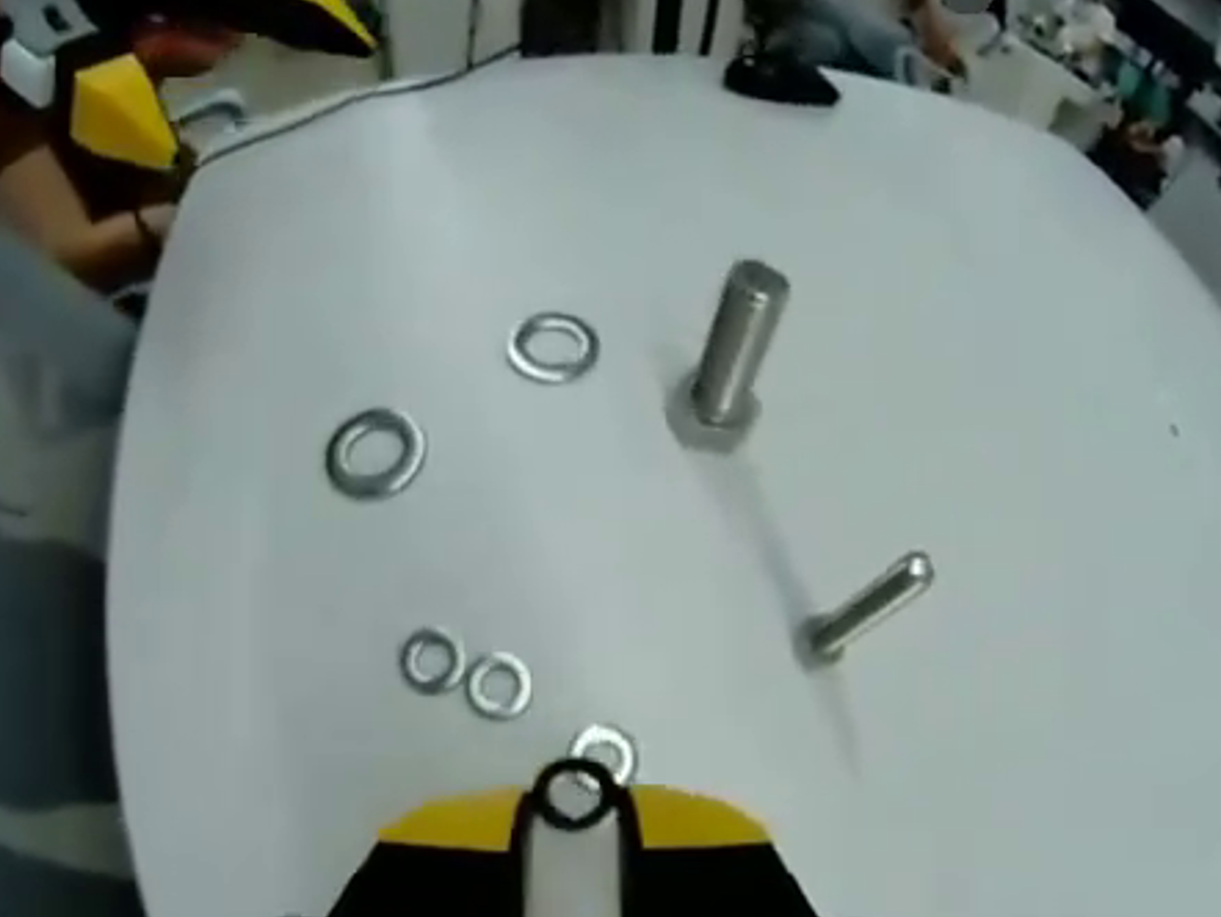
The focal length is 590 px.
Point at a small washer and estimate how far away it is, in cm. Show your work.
Position in the image: (548, 324)
Opposite edges: (509, 348), (598, 348)
Apparent size = 598 - 509 = 89 px
Real size ≈ 3.4 cm
Distance = focal length * real size / apparent size = 590 * 3.4 / 89 = 22.5 cm
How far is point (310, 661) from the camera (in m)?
0.166
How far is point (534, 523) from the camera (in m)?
0.187
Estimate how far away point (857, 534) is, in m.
0.186
